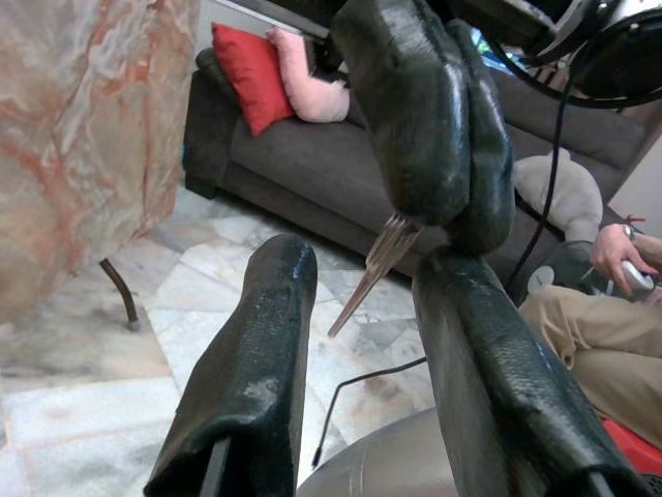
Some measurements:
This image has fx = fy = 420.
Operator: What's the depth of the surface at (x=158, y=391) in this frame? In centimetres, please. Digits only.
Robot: 87.4
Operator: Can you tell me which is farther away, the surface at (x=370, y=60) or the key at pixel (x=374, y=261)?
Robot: key at pixel (x=374, y=261)
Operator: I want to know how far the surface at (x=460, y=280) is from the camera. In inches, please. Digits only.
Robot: 3.3
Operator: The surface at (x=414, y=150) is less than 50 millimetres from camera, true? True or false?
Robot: false
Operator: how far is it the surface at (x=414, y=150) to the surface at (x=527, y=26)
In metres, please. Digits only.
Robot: 0.090
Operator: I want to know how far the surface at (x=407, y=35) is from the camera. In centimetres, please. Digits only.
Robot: 8.8
